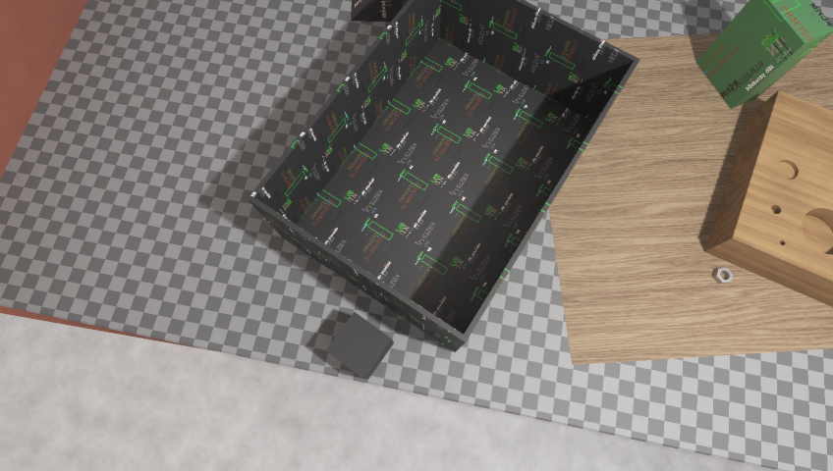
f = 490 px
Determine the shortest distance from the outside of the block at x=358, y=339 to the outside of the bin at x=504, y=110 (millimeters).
About 26 mm
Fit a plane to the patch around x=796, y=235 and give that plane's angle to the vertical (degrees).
About 90 degrees
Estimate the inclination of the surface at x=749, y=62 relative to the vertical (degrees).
About 0 degrees
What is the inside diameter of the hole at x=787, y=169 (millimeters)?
About 23 mm
